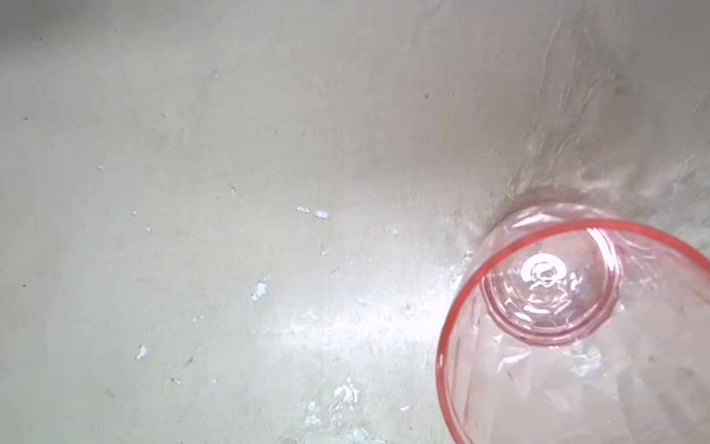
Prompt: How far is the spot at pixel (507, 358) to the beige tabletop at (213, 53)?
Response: The vector from the spot at pixel (507, 358) to the beige tabletop at (213, 53) has a length of 0.191 m.

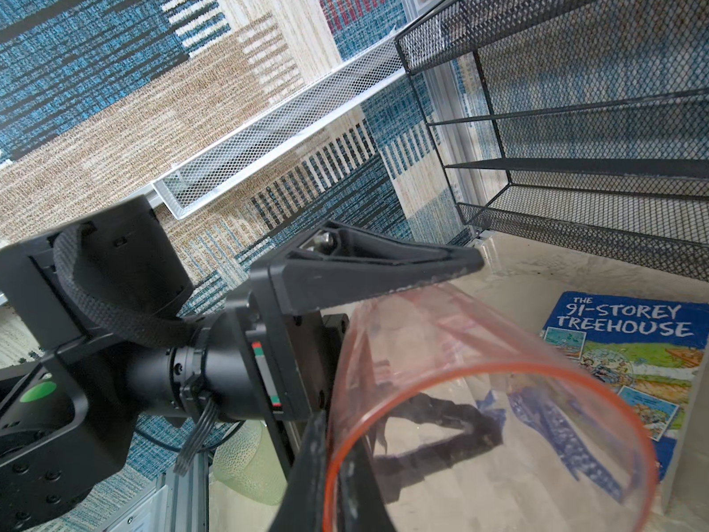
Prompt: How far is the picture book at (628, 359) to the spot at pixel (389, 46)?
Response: The vector from the picture book at (628, 359) to the spot at pixel (389, 46) has a length of 0.489 m.

